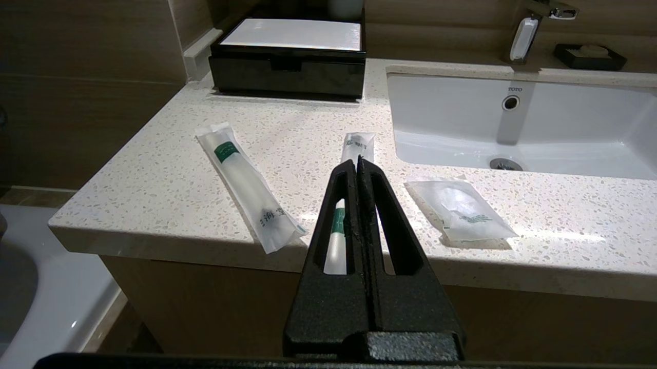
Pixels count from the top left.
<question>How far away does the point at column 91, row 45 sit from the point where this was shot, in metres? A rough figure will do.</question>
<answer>0.49 m.</answer>
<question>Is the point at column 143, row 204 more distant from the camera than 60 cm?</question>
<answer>Nope.</answer>
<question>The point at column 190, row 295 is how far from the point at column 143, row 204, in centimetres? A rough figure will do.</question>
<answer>12 cm.</answer>
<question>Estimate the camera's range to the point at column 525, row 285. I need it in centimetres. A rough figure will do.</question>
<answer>28 cm.</answer>
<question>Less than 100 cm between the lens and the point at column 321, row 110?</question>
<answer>Yep.</answer>
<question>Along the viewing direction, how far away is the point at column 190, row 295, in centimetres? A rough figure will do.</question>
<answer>37 cm.</answer>
